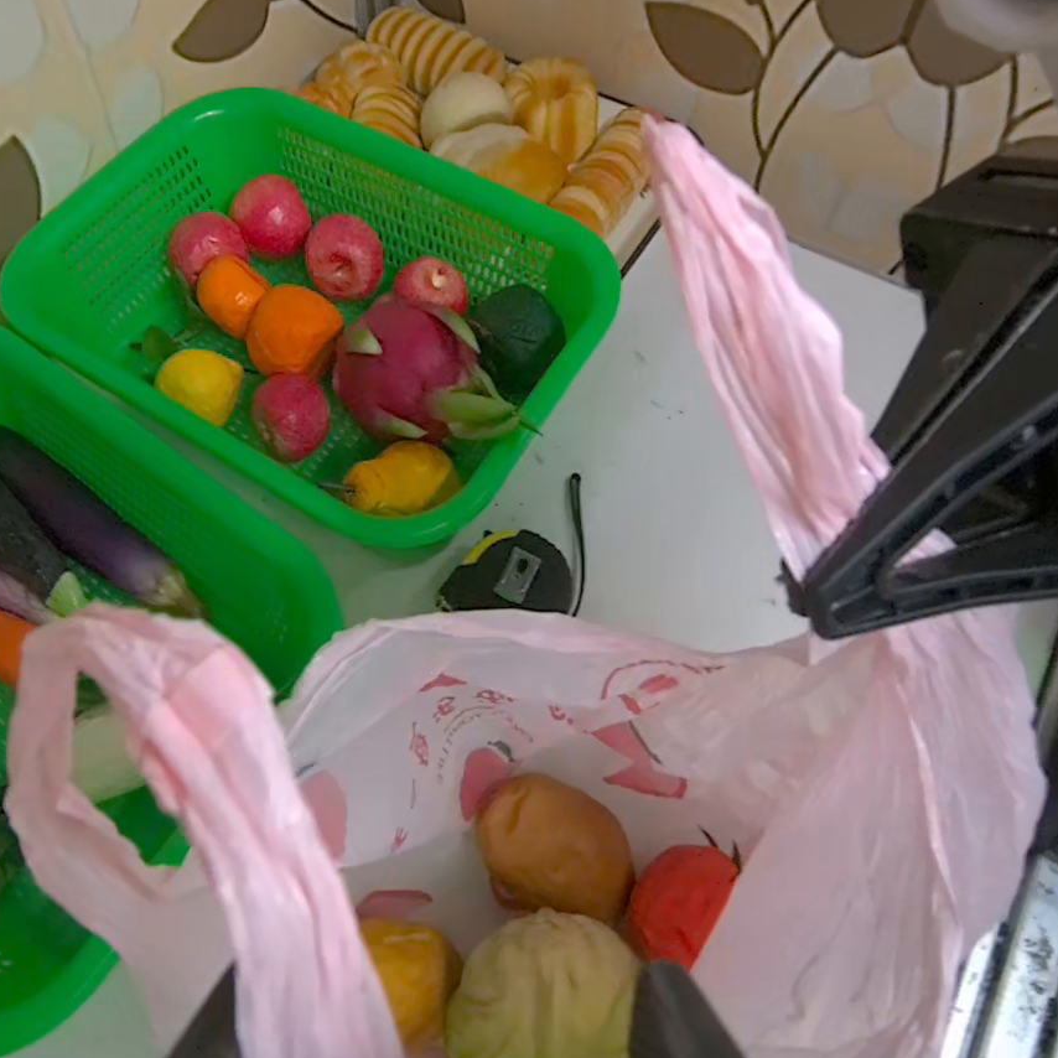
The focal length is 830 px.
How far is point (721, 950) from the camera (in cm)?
23.4
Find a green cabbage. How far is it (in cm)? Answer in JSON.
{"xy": [540, 1051], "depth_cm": 34.7}
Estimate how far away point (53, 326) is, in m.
0.552
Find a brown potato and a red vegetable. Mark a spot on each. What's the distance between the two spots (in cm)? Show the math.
Brown potato: pixel (553, 844), depth ≈ 39.3 cm
Red vegetable: pixel (683, 902), depth ≈ 36.8 cm
Difference across the image ≈ 5.7 cm
Depth difference = 39.3 − 36.8 = 2.5 cm
Total distance = √(difference across the image² + depth difference²) = √(5.7² + 2.5²) = 6.2 cm
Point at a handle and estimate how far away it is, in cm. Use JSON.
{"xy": [315, 955], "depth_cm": 8.0}
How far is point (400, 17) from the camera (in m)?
0.763
